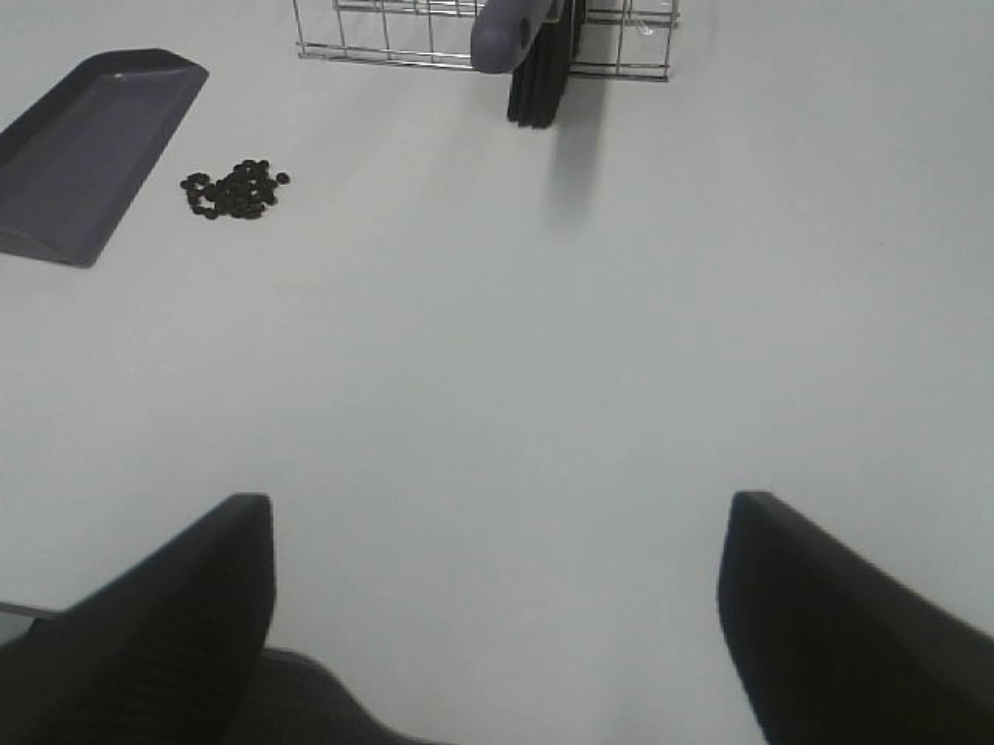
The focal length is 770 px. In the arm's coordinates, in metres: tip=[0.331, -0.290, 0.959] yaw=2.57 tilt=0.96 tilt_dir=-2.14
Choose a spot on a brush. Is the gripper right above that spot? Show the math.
Brush: at (527, 39)
Spot straight below the gripper: below the image
Offset right in the image ≈ 0.020 m
Offset up in the image ≈ 0.320 m
Image right, in the arm's axes = (cos(yaw), sin(yaw)) = (cos(2.57), sin(2.57)) = (-0.841, 0.541)
Image up, in the arm's axes = (-sin(yaw), cos(yaw)) = (-0.541, -0.841)
Move = offset right × image right + offset up × image up = 0.020 × (-0.841, 0.541) + 0.320 × (-0.541, -0.841) = (-0.190, -0.258) m
New position = tip + move = (0.331, -0.290) + (-0.190, -0.258) = (0.141, -0.548) m
Distance to move = √((-0.190)² + (-0.258)²) = 0.320 m
Lined up (within 0.02 m)? 0.320 ≥ 0.02, so no
